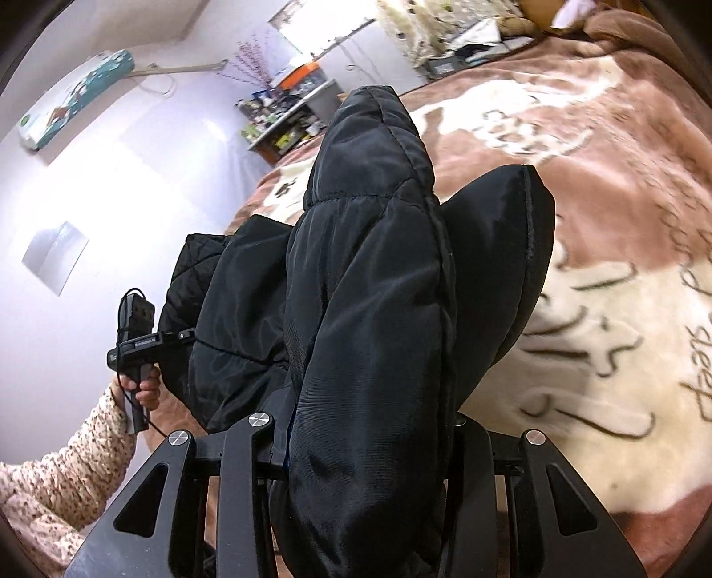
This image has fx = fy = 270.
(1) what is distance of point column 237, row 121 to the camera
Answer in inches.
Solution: About 69.1 in.
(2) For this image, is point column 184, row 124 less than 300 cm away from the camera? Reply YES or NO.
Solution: YES.
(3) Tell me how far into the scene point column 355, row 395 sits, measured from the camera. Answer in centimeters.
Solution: Approximately 6.4 cm.
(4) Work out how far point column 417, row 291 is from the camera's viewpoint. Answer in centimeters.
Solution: It's roughly 7.1 cm from the lens.
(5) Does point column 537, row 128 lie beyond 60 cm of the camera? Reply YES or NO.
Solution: NO.
